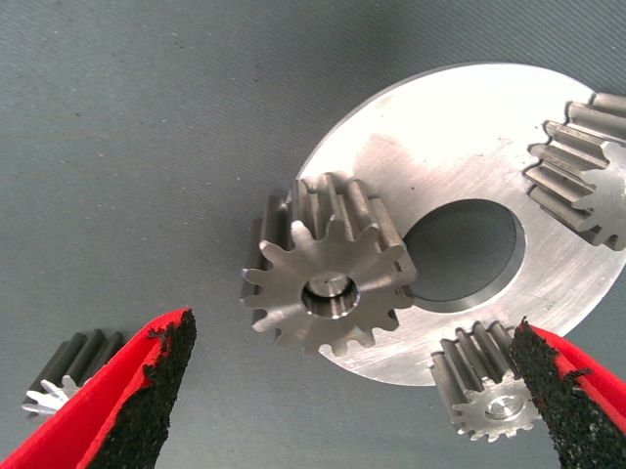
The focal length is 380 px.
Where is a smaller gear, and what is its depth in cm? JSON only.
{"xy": [485, 395], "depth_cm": 14.3}
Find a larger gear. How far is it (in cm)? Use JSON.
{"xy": [329, 271], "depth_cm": 10.3}
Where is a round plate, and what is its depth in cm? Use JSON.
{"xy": [444, 137], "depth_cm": 12.0}
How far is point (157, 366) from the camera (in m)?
0.075
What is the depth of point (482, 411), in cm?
14.7
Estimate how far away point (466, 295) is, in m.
0.162
